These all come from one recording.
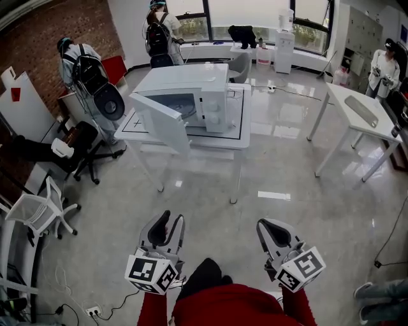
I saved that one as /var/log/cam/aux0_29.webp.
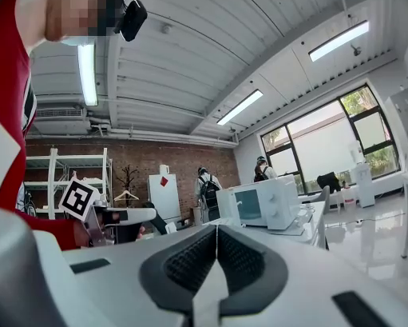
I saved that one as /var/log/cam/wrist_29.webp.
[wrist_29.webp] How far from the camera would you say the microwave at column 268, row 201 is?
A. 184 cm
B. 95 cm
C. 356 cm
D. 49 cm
D. 49 cm
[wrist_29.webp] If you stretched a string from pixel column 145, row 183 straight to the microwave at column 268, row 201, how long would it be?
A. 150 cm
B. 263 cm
B. 263 cm
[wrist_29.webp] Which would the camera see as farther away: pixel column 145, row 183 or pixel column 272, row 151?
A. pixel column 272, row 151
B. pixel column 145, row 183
A. pixel column 272, row 151
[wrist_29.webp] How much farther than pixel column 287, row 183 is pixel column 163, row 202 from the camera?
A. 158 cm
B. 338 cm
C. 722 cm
A. 158 cm
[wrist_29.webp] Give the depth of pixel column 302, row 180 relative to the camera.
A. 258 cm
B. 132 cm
A. 258 cm
